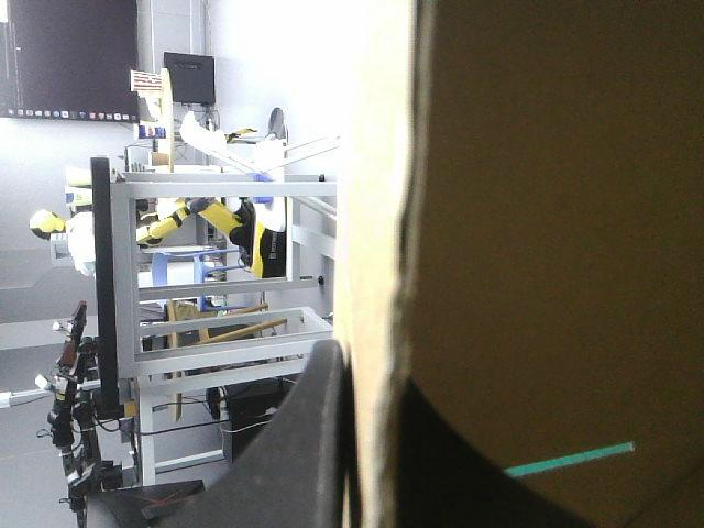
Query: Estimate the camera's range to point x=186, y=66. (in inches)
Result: 170 in.
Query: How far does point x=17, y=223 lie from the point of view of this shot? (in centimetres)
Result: 402 cm.
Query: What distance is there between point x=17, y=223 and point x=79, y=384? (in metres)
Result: 2.21 m.
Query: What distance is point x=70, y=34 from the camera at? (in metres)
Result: 4.00 m.
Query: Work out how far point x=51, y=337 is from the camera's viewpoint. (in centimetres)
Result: 403 cm.
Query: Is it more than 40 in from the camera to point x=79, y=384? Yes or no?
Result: Yes.
